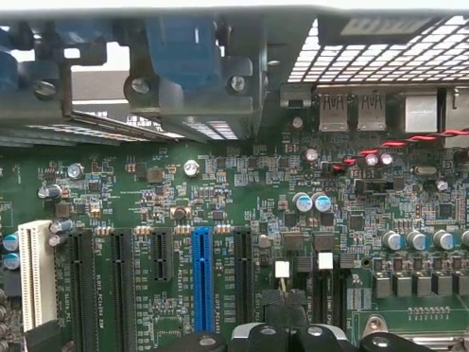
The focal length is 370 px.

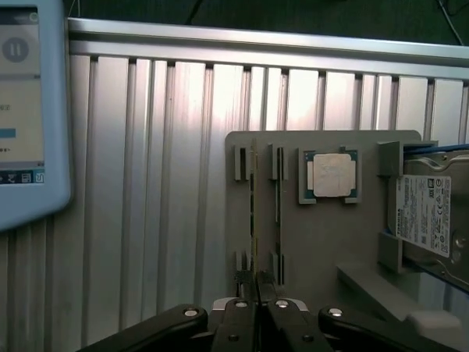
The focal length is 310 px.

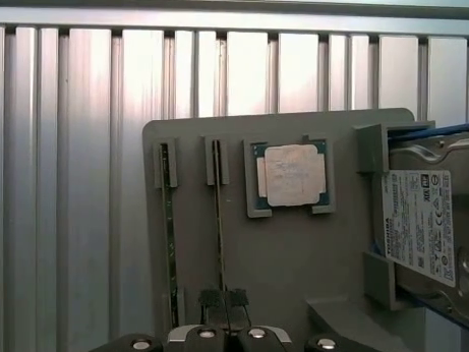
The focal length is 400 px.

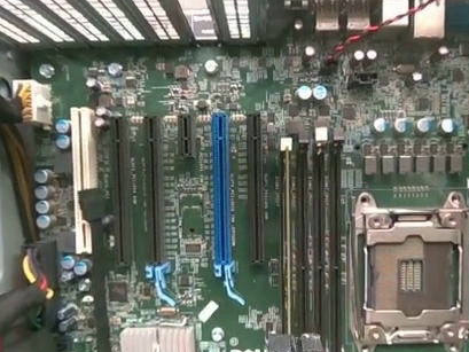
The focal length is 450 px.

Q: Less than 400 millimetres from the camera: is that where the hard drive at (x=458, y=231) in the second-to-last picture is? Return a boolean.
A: true
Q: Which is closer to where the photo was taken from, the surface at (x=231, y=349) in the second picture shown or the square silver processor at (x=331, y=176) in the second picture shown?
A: the surface at (x=231, y=349) in the second picture shown
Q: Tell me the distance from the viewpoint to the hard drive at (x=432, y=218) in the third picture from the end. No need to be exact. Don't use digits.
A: two hundred forty-five millimetres
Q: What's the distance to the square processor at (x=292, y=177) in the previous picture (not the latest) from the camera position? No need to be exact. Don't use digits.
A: two hundred ninety-two millimetres
